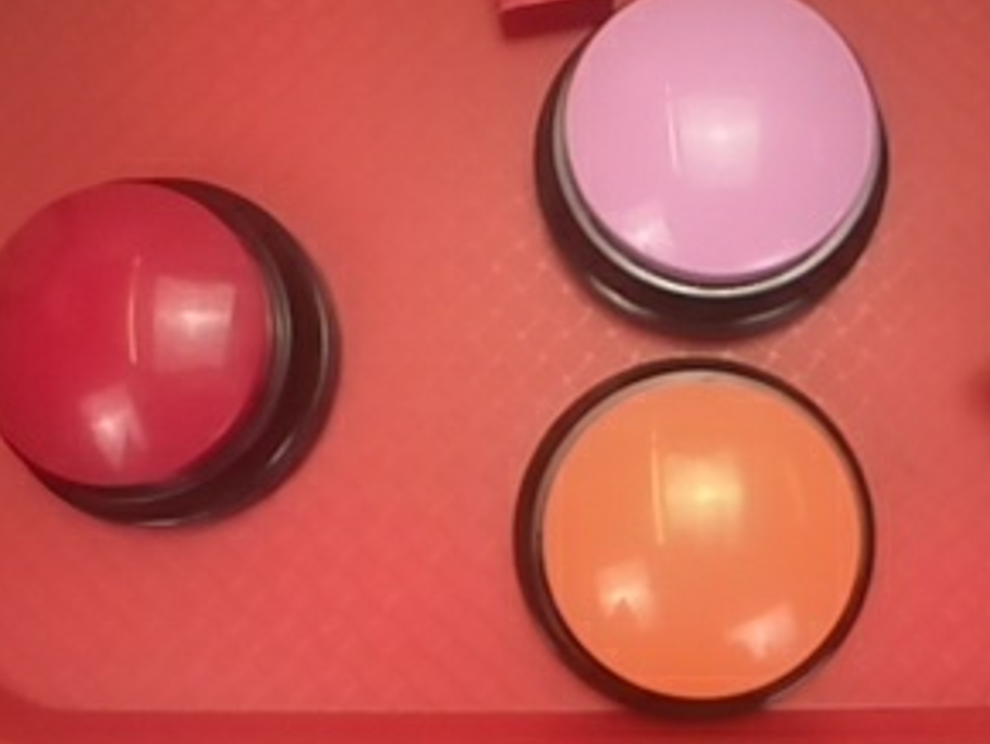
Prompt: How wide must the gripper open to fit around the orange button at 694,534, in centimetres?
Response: roughly 8.0 centimetres

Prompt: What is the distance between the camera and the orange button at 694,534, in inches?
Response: It's roughly 9.8 inches from the lens.

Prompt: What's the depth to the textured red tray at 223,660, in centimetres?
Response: About 28.0 centimetres.

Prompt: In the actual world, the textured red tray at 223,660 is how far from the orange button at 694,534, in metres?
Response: 0.125 metres

